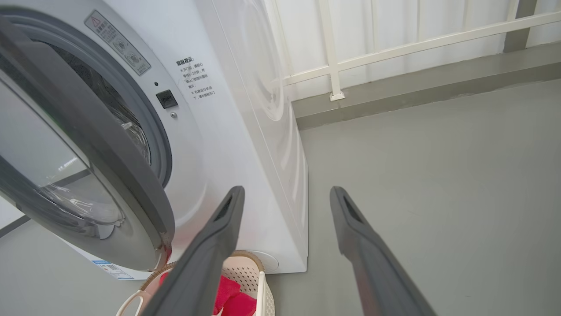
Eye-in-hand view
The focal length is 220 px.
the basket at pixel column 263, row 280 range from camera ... 375 millimetres
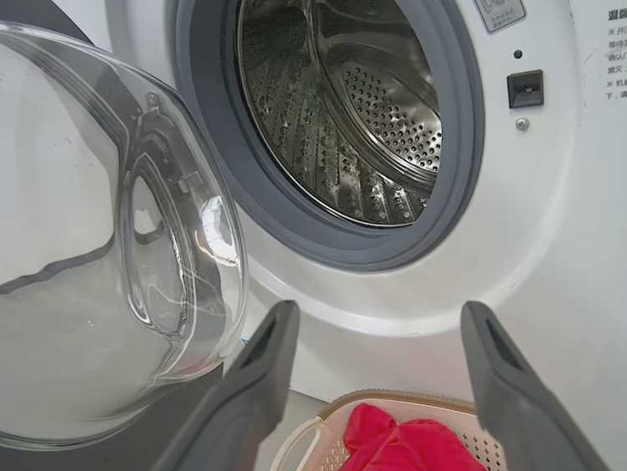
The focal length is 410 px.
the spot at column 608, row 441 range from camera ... 347 millimetres
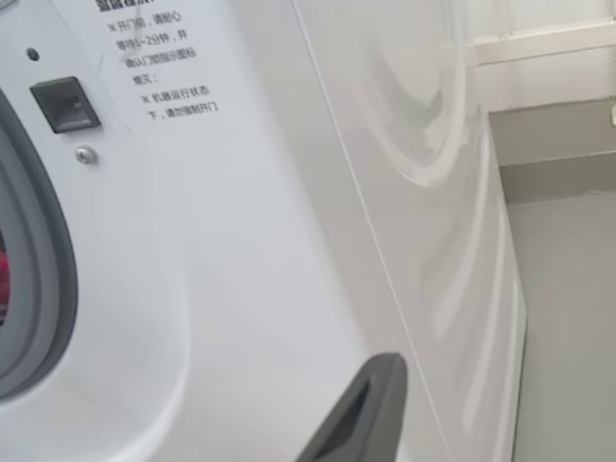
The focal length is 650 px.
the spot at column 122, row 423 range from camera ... 435 millimetres
